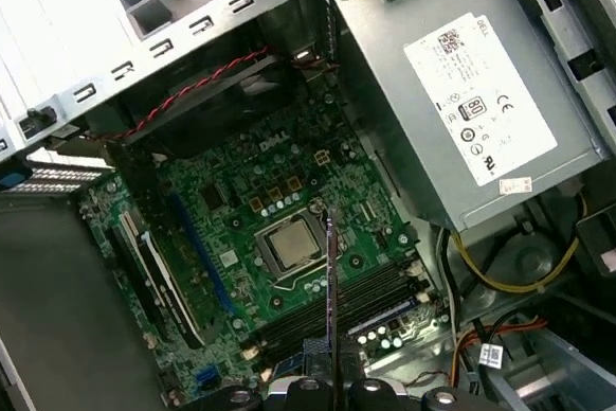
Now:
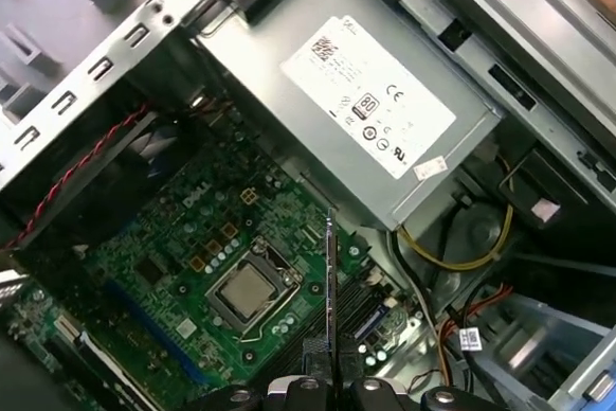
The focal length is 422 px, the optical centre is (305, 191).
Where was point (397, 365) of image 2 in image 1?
[407, 357]
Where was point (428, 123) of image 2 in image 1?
[527, 142]
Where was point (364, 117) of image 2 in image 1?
[468, 118]
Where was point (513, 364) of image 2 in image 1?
[520, 394]
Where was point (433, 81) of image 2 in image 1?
[546, 103]
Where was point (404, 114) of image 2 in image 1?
[507, 127]
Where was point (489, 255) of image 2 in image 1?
[534, 286]
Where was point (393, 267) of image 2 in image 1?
[434, 266]
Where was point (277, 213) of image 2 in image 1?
[342, 181]
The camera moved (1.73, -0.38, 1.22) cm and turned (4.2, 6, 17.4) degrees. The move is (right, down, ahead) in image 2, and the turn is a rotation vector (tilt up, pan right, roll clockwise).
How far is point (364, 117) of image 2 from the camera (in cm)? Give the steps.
Same point in image 1: (468, 118)
Lens distortion: small
Without the rotation = (468, 118) rotated by (-4.2, -6, -17.4) degrees = (395, 114)
Parallax in x = 395 - 364 = 31 px
Pixels from centre = 395 - 305 = 90 px
Depth = (focal length * move right - pixels from centre * move ahead) / parallax = (422 * 1.73 - 90 * 1.22) / 31 = (730.06 - 109.8) / 31 = 620.26 / 31 = 20.0 cm
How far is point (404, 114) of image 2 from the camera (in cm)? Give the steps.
Same point in image 1: (507, 127)
Lens distortion: small
Without the rotation = (507, 127) rotated by (-4.2, -6, -17.4) degrees = (432, 112)
Parallax in x = 432 - 404 = 28 px
Pixels from centre = 432 - 305 = 127 px
Depth = (focal length * move right - pixels from centre * move ahead) / parallax = (422 * 1.73 - 127 * 1.22) / 28 = (730.06 - 154.94) / 28 = 575.12 / 28 = 20.5 cm
